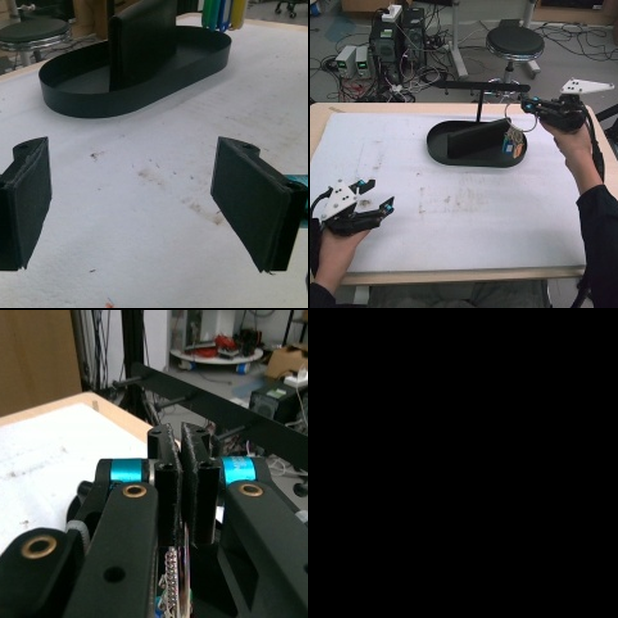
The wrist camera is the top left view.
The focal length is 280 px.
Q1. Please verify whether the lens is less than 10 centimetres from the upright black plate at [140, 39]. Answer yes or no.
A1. no

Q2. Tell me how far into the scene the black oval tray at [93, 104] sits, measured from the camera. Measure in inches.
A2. The black oval tray at [93, 104] sits about 11.3 inches away.

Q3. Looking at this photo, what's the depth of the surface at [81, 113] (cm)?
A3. It's roughly 29.5 centimetres from the lens.

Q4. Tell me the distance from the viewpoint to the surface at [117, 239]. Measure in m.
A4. Roughly 0.179 metres.

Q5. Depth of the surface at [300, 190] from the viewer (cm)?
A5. Somewhere near 7.7 centimetres.

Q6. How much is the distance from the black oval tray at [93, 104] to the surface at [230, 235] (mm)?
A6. 182 millimetres

